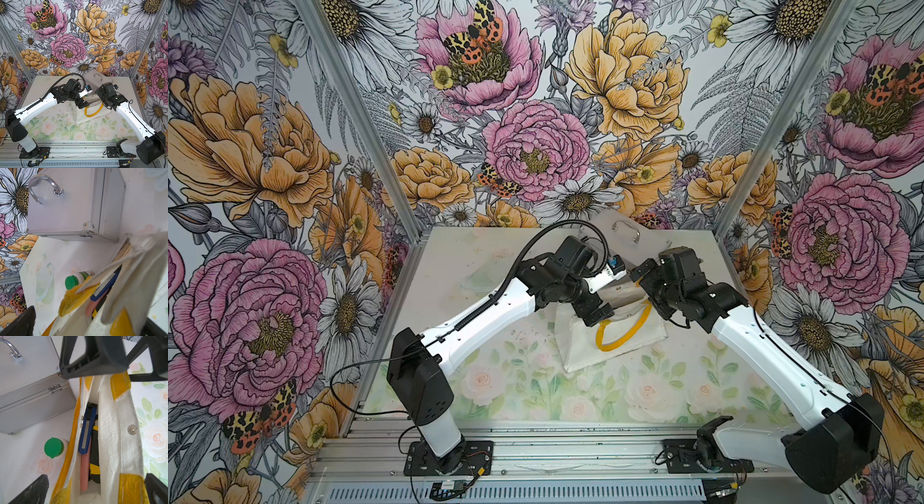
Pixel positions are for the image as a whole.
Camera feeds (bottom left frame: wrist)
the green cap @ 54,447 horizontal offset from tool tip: 10 cm to the left
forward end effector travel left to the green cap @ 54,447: 12 cm
